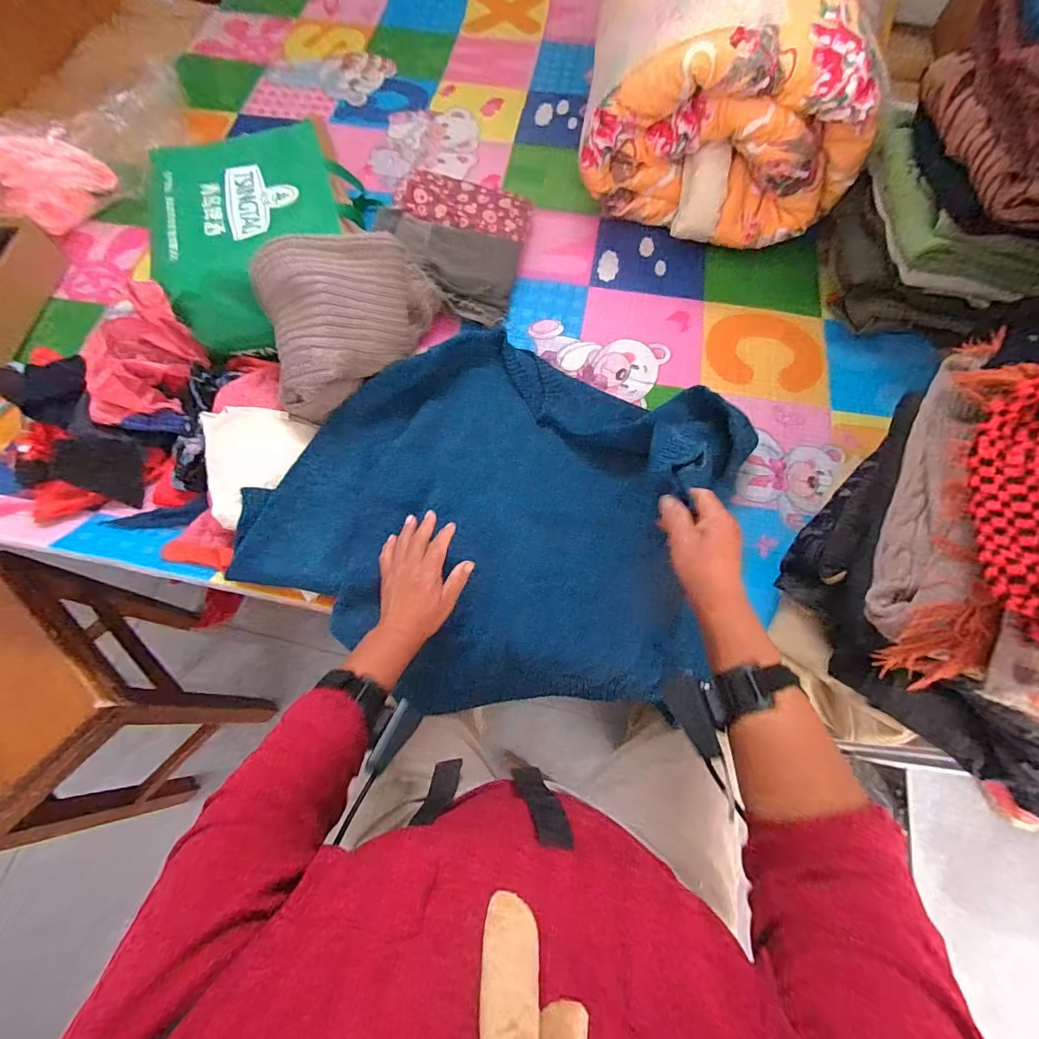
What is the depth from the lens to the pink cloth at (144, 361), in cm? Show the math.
Opposite edges: (145, 280), (145, 415)
Physical span parallel to the image plane ~ 19.0 cm
Span in pixels = 415 - 280 = 135 px
Focal length ~ 470 px
Distance = focal length * physical span / span in pixels = 470 * 19.0 / 135 = 66.1 cm
